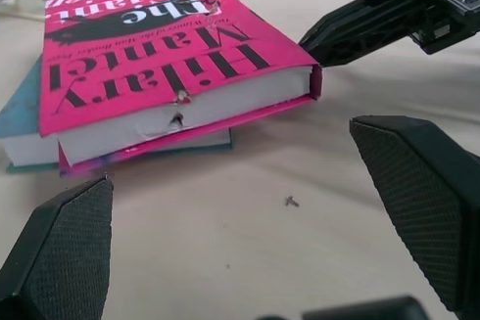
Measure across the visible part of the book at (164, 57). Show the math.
Actual size ≈ 15.9 cm
Edges: (41, 86), (279, 32)
Apparent size = √((279 − 41)² + (86 − 32)²) = 244 px
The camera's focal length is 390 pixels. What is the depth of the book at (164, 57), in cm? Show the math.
Depth = focal length × actual size ÷ apparent size = 390 × 15.9 ÷ 244 = 25.4 cm
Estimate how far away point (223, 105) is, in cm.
22.7
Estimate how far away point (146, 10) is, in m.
0.319
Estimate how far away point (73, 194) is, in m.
0.088
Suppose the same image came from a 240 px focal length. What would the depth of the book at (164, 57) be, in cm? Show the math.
Depth = focal length × actual size ÷ apparent size = 240 × 15.9 ÷ 244 = 15.6 cm
